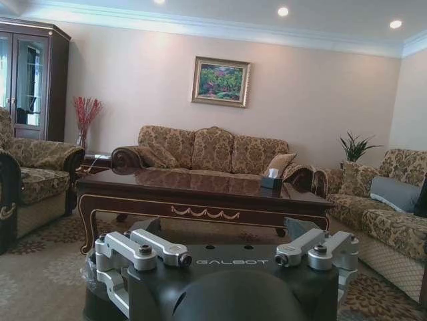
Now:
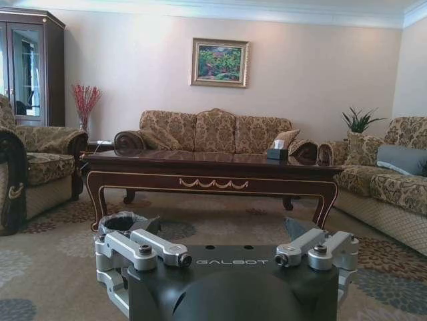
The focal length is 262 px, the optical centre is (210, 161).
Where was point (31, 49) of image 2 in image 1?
[36, 58]
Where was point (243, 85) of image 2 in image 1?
[242, 104]
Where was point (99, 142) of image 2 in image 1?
[96, 156]
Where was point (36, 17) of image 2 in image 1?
[42, 30]
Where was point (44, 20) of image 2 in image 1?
[50, 33]
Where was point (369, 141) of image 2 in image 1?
[364, 171]
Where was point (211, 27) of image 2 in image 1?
[214, 46]
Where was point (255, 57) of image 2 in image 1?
[256, 78]
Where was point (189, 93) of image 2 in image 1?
[188, 110]
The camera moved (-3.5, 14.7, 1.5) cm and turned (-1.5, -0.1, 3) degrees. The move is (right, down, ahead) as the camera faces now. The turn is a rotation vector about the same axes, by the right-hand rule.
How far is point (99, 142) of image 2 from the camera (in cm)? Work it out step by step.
Same point in image 1: (96, 156)
Lens distortion: small
With the camera's turn undone = (96, 156) rotated by (1.5, 0.1, -3) degrees = (96, 155)
Shift in y = 155 - 142 = 13 px
Pixels from centre = 155 - 161 = -6 px
Depth = (focal length * move down - pixels from centre * move ahead) / shift = (262 * 14.7 - (-6) * 1.5) / 13 = (3851.4 - (-9)) / 13 = 3860.4 / 13 = 297.0 cm
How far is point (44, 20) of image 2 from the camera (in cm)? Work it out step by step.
Same point in image 1: (50, 33)
Lens distortion: small
With the camera's turn undone = (50, 33) rotated by (1.5, 0.1, -3) degrees = (42, 33)
Shift in y = 33 - 20 = 13 px
Pixels from centre = 33 - 161 = -128 px
Depth = (focal length * move down - pixels from centre * move ahead) / shift = (262 * 14.7 - (-128) * 1.5) / 13 = (3851.4 - (-192)) / 13 = 4043.4 / 13 = 311.0 cm
